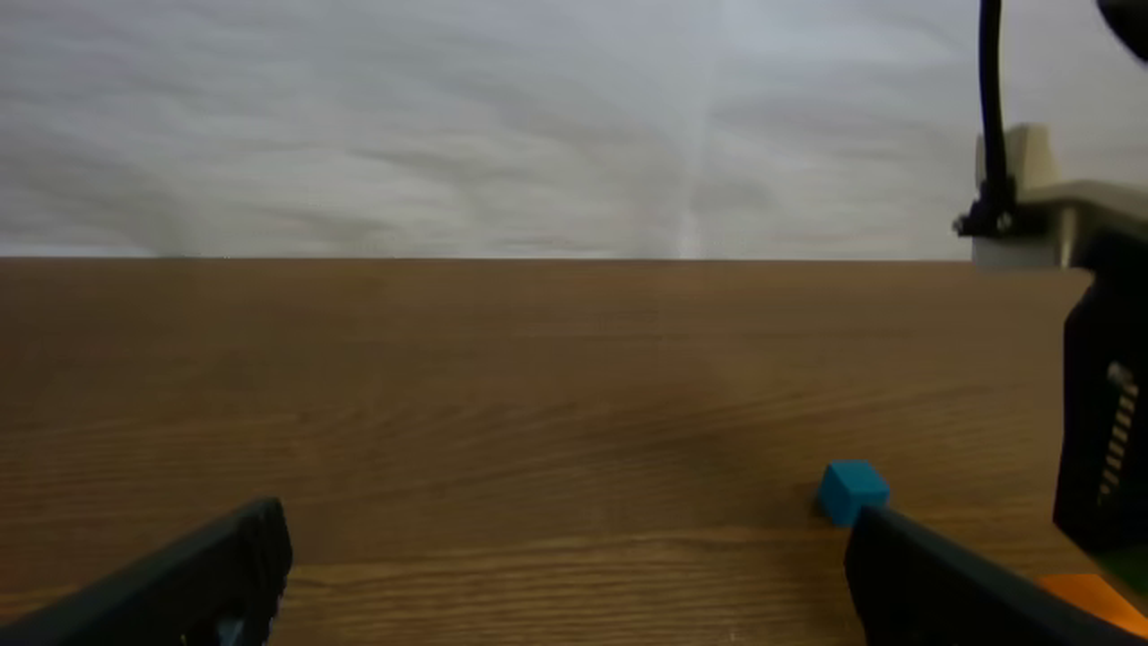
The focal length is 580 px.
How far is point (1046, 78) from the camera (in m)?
0.640
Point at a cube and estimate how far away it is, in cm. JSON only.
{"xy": [854, 487], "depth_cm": 33.3}
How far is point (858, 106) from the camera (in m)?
0.628
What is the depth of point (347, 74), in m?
0.540
